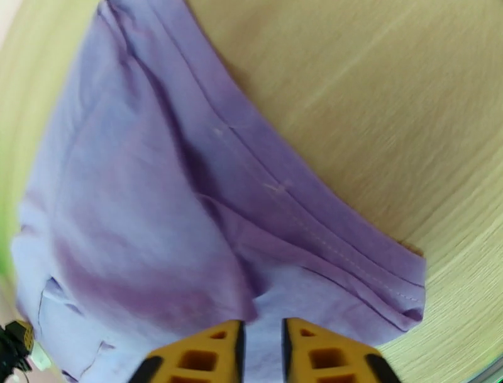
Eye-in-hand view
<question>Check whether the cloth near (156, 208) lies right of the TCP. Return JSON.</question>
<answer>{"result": false}</answer>
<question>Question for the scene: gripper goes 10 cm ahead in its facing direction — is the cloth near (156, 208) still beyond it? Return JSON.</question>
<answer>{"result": false}</answer>
